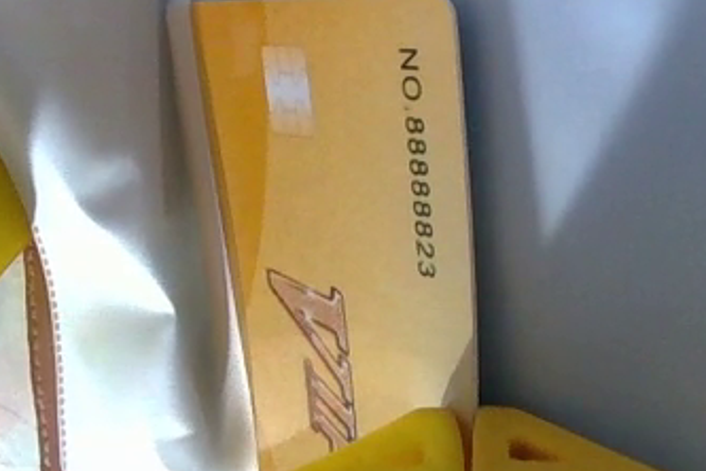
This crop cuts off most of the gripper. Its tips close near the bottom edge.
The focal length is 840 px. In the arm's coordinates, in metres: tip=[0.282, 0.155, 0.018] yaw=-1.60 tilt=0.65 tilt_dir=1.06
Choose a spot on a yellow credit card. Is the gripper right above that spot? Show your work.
Yellow credit card: pixel (338, 228)
Where the gripper would land: (510, 425)
Gap right in the image ≈ -0.016 m
Gap up in the image ≈ 0.025 m
Image right, in the arm's axes = (cos(yaw), sin(yaw)) = (cos(-1.60), sin(-1.60)) = (-0.029, -1.000)
Image up, in the arm's axes = (-sin(yaw), cos(yaw)) = (1.000, -0.029)
Move = gap right × image right + gap up × image up = -0.016 × (-0.029, -1.000) + 0.025 × (1.000, -0.029) = (0.025, 0.015) m
New position = tip + move = (0.282, 0.155) + (0.025, 0.015) = (0.307, 0.170) m
Distance to move = √(0.025² + 0.015²) = 0.029 m
Lined up (within 0.02 m)? 0.029 ≥ 0.02, so no
